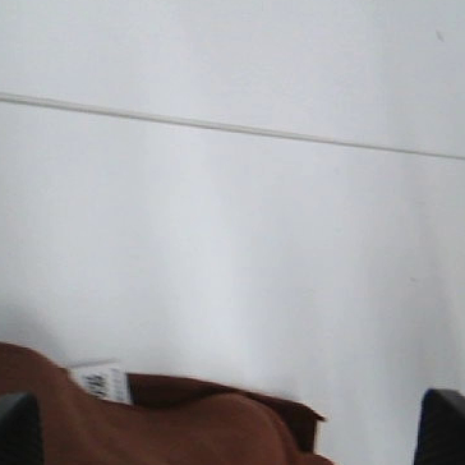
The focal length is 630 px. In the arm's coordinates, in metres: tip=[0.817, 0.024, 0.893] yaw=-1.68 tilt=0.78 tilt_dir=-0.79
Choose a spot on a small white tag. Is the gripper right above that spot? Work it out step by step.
Small white tag: at (101, 382)
Going straight down, the gripper lands at: (10, 419)
Error right in the picture ≈ 0.035 m
Error up in the picture ≈ 0.015 m
Picture right, in the arm's axes = (cos(yaw), sin(yaw)) = (cos(-1.68), sin(-1.68)) = (-0.109, -0.994)
Picture up, in the arm's axes = (-sin(yaw), cos(yaw)) = (0.994, -0.109)
Move = error right × picture right + error up × picture up = 0.035 × (-0.109, -0.994) + 0.015 × (0.994, -0.109) = (0.011, -0.036) m
Target = tip + move = (0.817, 0.024) + (0.011, -0.036) = (0.828, -0.012) m
Distance to move = √(0.011² + (-0.036)²) = 0.038 m
Lined up (within 0.02 m)? 0.038 ≥ 0.02, so no
